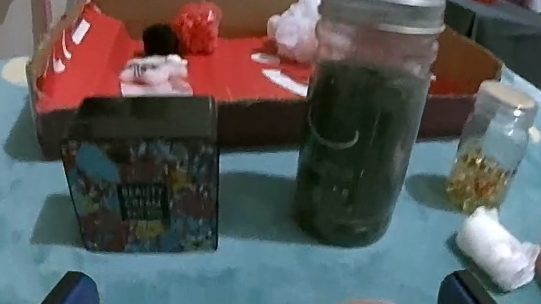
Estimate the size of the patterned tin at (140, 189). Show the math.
True size: about 7.5 cm
Opposite edges: (139, 96), (142, 253)
Apparent size = sqrt((142 - 139)^2 + (253 - 96)^2) = 157 px
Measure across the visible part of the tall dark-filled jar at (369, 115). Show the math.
True size: about 5.3 cm
Opposite edges: (307, 106), (419, 123)
Apparent size = sqrt((419 - 307)^2 + (123 - 106)^2) = 113 px
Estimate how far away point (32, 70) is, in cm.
22.4
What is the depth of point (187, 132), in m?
0.166
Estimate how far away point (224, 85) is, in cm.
36.4
